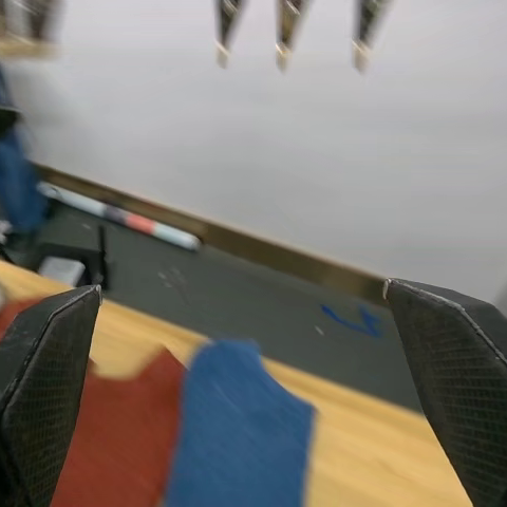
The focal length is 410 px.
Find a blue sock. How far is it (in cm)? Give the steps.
Position in the image: (233, 423)
Edge pixels: (180, 421), (310, 438)
Size in pixels = √((310 − 180)² + (438 − 421)²) = 131 px
Physical size ≈ 8.6 cm
Depth = focal length × physical size ÷ size in pixels = 410 × 8.6 ÷ 131 = 26.9 cm
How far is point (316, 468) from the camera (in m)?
0.256
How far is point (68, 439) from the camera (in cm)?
8.1
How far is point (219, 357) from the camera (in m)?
0.311
